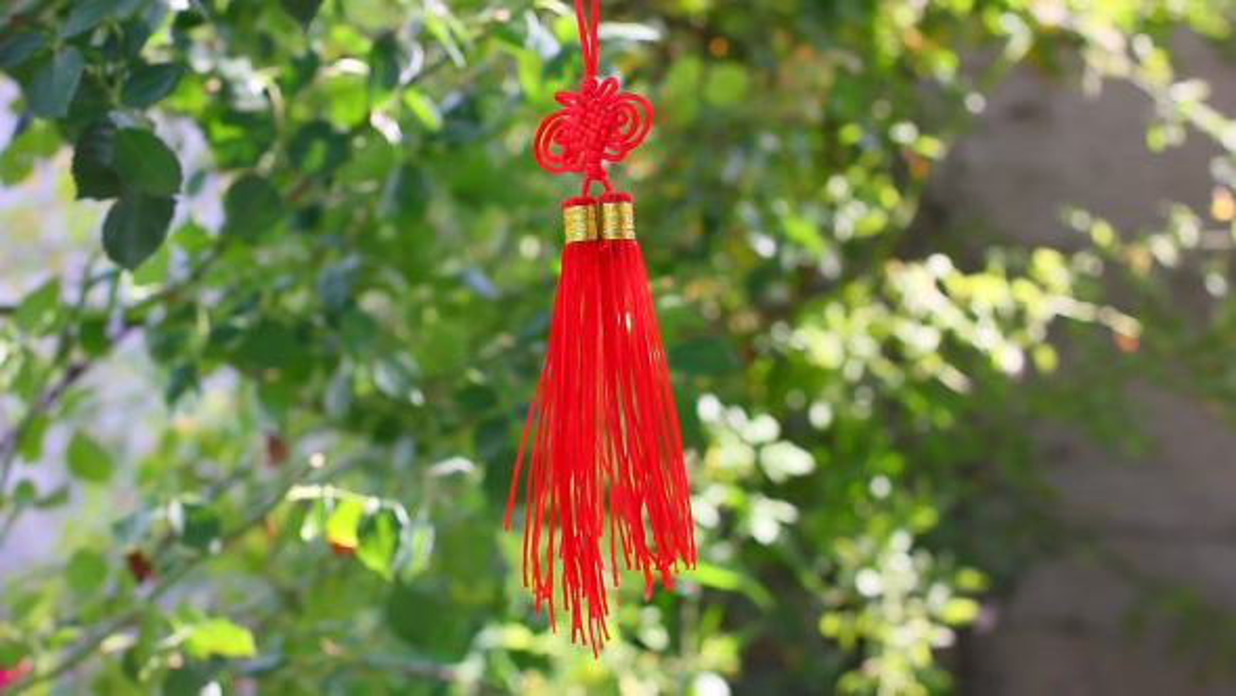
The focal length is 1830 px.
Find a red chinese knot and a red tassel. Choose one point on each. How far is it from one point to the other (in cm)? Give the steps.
Red chinese knot: at (591, 131), depth ≈ 49.3 cm
Red tassel: at (600, 435), depth ≈ 50.2 cm
Difference across the image ≈ 8.2 cm
Depth difference = 50.2 - 49.3 = 0.9 cm
Distance = sqrt(difference across the image^2 + depth difference^2) = sqrt(8.2^2 + 0.9^2) = 8.2 cm
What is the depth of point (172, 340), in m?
0.652
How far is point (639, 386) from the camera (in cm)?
49.9
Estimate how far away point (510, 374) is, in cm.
68.1
